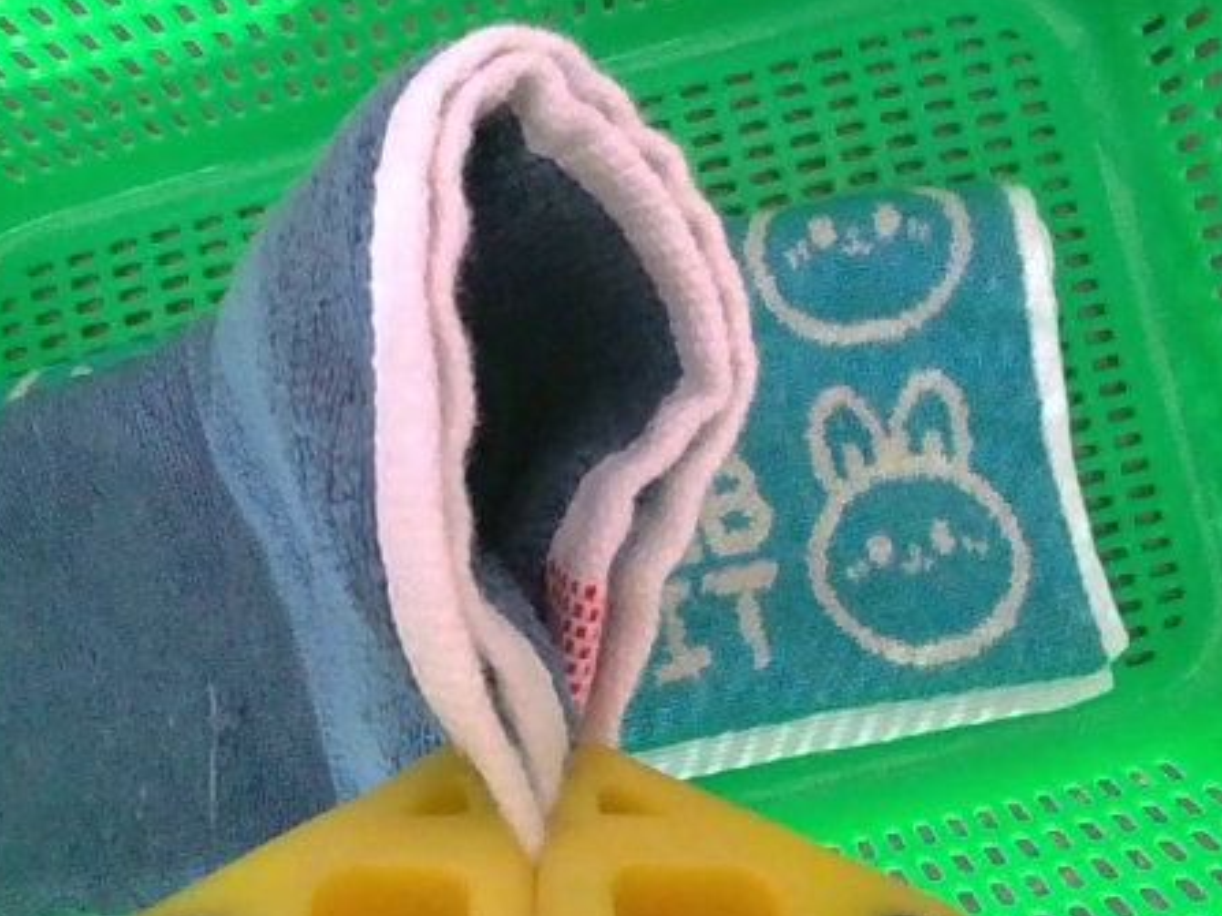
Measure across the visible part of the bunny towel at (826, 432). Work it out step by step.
Real size: about 12.8 cm
Edge pixels: (785, 210), (884, 740)
Size in pixels = sqrt((884 - 785)^2 + (740 - 210)^2) = 539 px
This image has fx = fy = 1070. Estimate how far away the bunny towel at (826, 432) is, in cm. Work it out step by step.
Depth = focal length * real size / size in pixels = 1070 * 12.8 / 539 = 25.4 cm
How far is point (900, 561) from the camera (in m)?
0.245
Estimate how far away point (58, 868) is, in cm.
22.0
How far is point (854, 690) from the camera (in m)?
0.244
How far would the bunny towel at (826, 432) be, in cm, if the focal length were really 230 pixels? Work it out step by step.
Depth = focal length * real size / size in pixels = 230 * 12.8 / 539 = 5.5 cm
